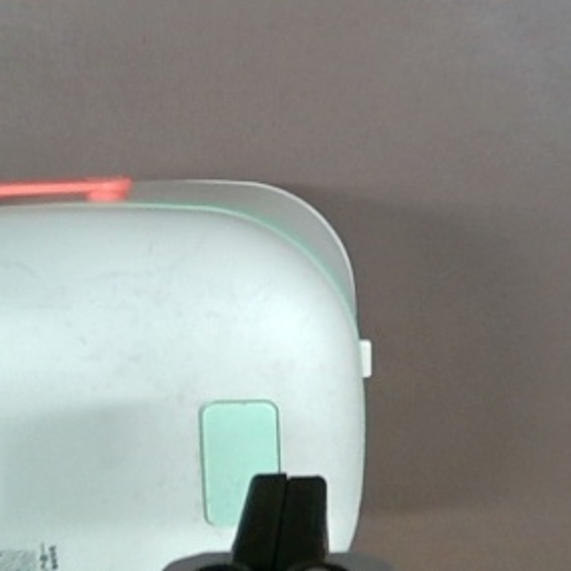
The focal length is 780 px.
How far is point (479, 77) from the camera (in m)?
0.413
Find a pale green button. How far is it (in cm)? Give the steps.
Position in the image: (239, 430)
Edges: (202, 465), (278, 461)
Size in the image = √((278 - 202)² + (465 - 461)²) = 76 px
Real size ≈ 2.5 cm
Depth = focal length × real size / size in the image = 780 × 2.5 / 76 = 25.7 cm
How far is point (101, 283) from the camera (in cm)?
25.0
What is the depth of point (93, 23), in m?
0.415
